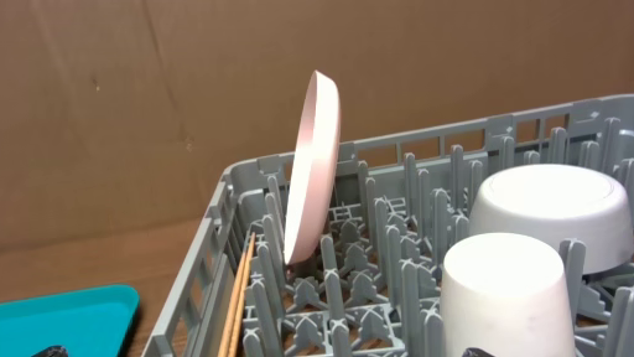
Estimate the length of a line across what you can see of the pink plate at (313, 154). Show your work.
Physical size ~ 15.4 cm
Edge pixels: (300, 261), (327, 77)
Size in pixels = sqrt((327 - 300)**2 + (261 - 77)**2) = 186 px
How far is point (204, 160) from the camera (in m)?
0.607
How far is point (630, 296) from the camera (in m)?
0.215
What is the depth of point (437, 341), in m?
0.228
